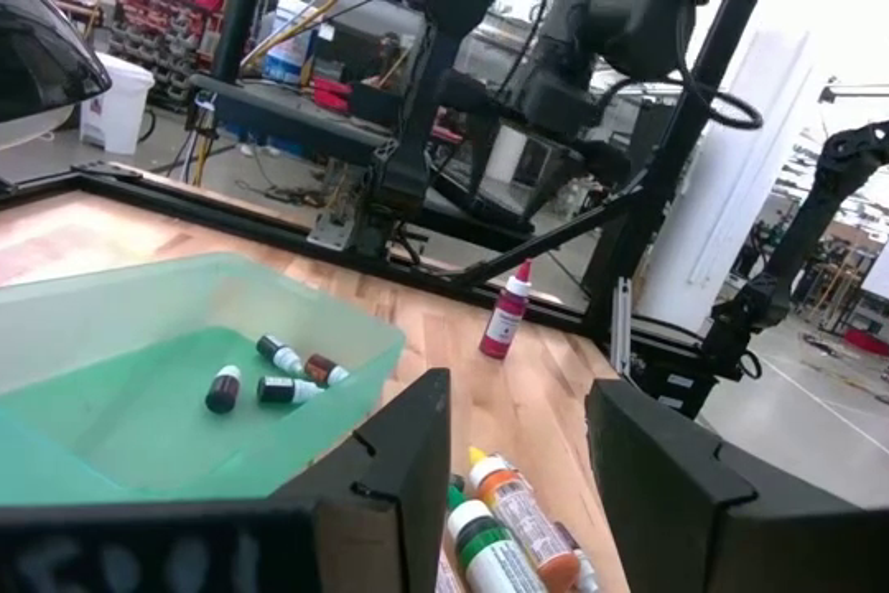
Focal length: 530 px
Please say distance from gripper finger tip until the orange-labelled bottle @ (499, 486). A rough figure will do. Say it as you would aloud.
twenty-four centimetres
